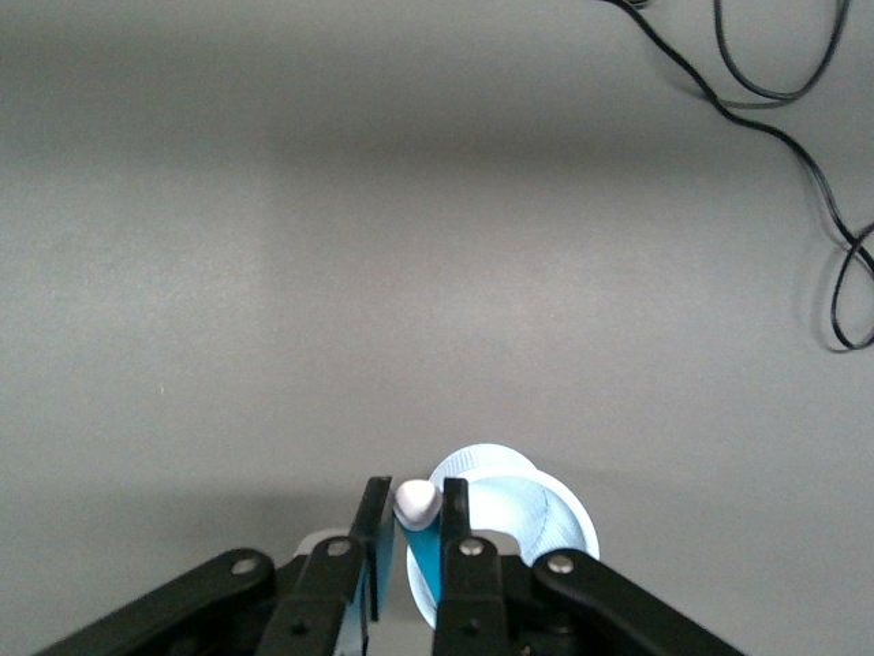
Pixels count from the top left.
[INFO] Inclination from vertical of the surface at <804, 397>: 90 deg
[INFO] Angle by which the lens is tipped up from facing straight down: 5 deg
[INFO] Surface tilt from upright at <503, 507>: 70 deg
